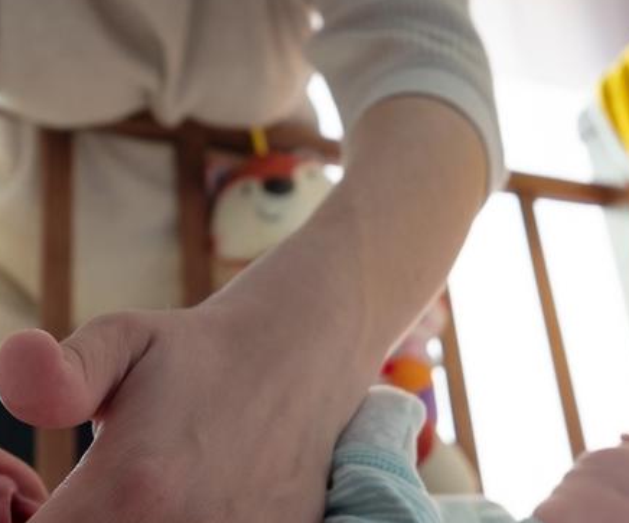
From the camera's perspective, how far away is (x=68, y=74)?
87 centimetres

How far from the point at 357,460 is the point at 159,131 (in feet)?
2.02

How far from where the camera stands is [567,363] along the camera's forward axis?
116cm

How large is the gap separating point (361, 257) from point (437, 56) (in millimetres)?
206

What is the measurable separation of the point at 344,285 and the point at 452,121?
191 mm

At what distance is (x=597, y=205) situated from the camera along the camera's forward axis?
144 centimetres

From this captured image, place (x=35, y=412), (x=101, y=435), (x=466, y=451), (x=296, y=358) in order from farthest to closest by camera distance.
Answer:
(x=466, y=451) → (x=296, y=358) → (x=101, y=435) → (x=35, y=412)

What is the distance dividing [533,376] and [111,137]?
530 millimetres

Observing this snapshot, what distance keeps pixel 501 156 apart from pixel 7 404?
455 mm

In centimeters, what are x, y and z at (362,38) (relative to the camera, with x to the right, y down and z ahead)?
(3, -14, 68)

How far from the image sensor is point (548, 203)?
1578mm

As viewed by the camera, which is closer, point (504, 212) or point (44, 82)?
point (44, 82)

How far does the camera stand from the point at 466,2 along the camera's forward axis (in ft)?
2.44

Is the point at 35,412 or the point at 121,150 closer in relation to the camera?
the point at 35,412

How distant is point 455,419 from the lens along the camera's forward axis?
3.41 ft

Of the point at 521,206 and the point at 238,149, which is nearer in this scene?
the point at 238,149

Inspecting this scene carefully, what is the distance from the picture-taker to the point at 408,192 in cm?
55

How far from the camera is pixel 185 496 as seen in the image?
34cm

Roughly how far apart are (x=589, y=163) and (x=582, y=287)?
0.17 meters

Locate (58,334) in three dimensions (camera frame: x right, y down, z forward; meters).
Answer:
(-0.21, 0.06, 0.84)

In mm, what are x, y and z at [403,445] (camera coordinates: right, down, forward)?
(38, 81, 473)

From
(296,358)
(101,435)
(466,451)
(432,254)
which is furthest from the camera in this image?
(466,451)

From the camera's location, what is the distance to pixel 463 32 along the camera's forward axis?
0.68m
